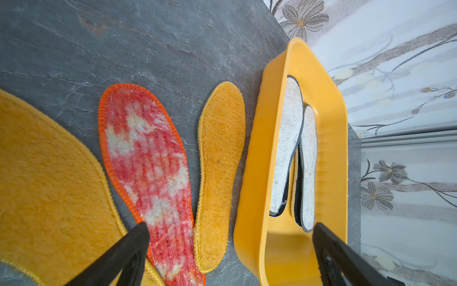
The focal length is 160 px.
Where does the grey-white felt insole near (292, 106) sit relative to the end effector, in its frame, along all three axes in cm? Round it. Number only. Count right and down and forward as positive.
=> +12, +0, +24
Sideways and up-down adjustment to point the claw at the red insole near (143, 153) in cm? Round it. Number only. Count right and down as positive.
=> -9, +0
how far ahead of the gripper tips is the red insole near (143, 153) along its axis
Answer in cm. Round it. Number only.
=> 8
